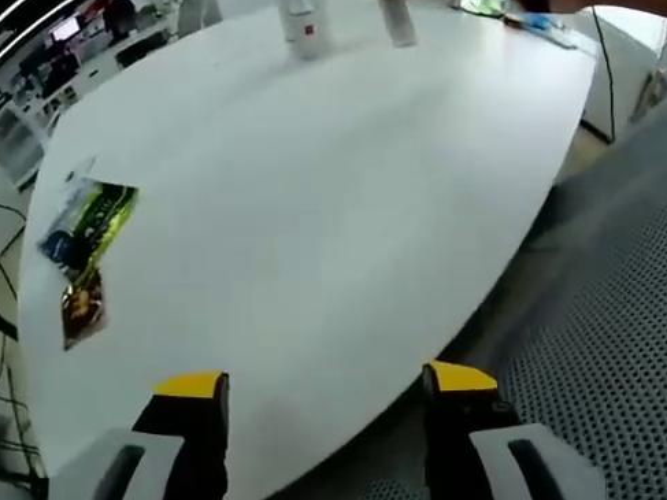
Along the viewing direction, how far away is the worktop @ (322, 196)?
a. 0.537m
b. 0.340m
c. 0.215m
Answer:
c
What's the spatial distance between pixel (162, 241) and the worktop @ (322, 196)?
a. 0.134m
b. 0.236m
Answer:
a
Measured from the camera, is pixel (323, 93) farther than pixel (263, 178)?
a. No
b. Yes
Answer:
b
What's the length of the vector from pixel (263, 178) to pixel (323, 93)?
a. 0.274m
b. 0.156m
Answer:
b
